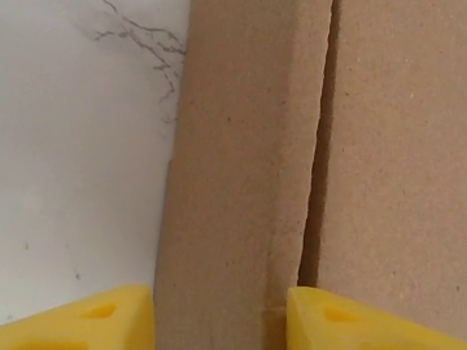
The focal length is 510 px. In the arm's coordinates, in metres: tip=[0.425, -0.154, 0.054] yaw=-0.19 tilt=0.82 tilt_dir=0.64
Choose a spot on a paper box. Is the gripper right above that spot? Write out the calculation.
Paper box: pixel (450, 170)
Where the gripper would land: (122, 276)
Gap right in the image ≈ 0.058 m
Gap up in the image ≈ 0.027 m
Image right, in the arm's axes = (cos(yaw), sin(yaw)) = (cos(-0.19), sin(-0.19)) = (0.982, -0.189)
Image up, in the arm's axes = (-sin(yaw), cos(yaw)) = (0.189, 0.982)
Move = gap right * image right + gap up * image up = 0.058 * (0.982, -0.189) + 0.027 * (0.189, 0.982) = (0.062, 0.016) m
New position = tip + move = (0.425, -0.154) + (0.062, 0.016) = (0.487, -0.138) m
Length of the move = sqrt(0.062^2 + 0.016^2) = 0.064 m
Lined up (within 0.02 m)? 0.064 >= 0.02, so no
